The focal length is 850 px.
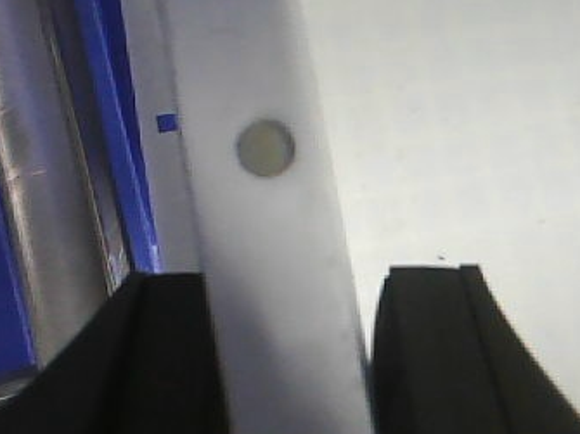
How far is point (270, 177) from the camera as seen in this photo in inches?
3.21

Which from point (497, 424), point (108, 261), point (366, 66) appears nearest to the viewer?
point (497, 424)

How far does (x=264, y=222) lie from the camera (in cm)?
8.2

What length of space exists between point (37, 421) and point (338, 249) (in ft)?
0.101

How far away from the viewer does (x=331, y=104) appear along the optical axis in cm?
30.8

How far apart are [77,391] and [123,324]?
13mm

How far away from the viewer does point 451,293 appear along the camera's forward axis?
9.7cm

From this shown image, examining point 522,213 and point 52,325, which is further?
point 52,325

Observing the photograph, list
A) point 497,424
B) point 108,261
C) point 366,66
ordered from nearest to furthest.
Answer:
point 497,424 < point 366,66 < point 108,261

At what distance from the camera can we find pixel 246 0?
3.23 inches

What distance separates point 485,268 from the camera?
0.320 m

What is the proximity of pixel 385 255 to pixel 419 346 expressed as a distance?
225 millimetres

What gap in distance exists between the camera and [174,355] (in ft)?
0.302

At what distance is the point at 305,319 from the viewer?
8.3 centimetres

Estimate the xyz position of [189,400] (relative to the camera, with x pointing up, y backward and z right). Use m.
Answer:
(-0.018, -0.086, -0.010)

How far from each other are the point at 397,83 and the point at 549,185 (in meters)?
0.071

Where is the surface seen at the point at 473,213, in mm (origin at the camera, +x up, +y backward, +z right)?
(1, -318, 68)

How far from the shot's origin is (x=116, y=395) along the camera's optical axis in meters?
0.086

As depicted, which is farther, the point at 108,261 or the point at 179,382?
the point at 108,261

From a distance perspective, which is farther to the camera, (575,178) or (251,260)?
(575,178)

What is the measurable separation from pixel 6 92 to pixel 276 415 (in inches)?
12.91

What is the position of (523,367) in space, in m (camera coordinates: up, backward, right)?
(-0.015, -0.088, 0.023)

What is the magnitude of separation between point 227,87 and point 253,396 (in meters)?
0.029
